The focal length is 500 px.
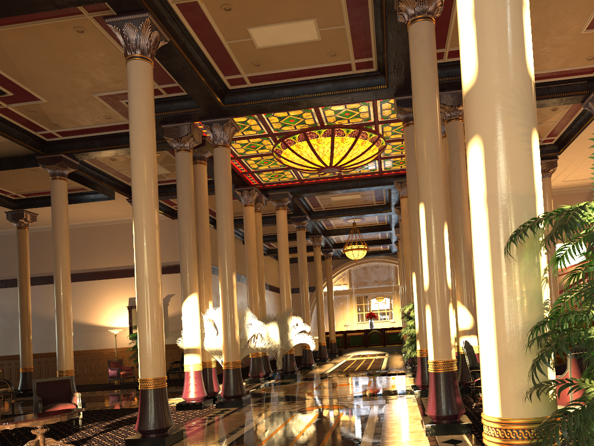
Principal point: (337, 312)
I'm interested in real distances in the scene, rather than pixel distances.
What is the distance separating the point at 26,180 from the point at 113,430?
31.3 feet

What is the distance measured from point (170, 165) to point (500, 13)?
1273 cm

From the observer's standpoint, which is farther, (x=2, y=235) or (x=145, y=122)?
(x=2, y=235)

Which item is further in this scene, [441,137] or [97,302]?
[97,302]

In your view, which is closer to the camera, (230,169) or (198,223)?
(230,169)

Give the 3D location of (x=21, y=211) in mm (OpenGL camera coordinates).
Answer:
(-9987, 3193, -15919)

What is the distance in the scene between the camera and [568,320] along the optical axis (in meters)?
2.23

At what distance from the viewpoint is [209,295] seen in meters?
11.3

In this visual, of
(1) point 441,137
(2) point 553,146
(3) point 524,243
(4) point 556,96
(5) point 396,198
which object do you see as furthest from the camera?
(5) point 396,198

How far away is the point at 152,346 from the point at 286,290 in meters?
9.13

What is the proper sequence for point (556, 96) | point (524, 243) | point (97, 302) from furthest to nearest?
point (97, 302) → point (556, 96) → point (524, 243)

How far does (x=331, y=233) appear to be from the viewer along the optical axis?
23.8m

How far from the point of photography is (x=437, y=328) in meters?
6.41

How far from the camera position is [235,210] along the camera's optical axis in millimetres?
19074

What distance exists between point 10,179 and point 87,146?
13.2ft

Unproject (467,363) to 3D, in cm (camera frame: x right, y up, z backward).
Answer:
(212, -81, -813)

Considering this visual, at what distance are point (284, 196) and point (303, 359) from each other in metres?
6.40

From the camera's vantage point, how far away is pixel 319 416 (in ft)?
27.3

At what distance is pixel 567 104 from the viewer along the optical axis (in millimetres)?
10843

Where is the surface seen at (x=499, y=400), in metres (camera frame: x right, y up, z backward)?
(0.78, -0.42, -2.40)

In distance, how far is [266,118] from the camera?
438 inches

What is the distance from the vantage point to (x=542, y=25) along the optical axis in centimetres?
837

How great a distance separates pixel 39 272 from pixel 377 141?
14887mm
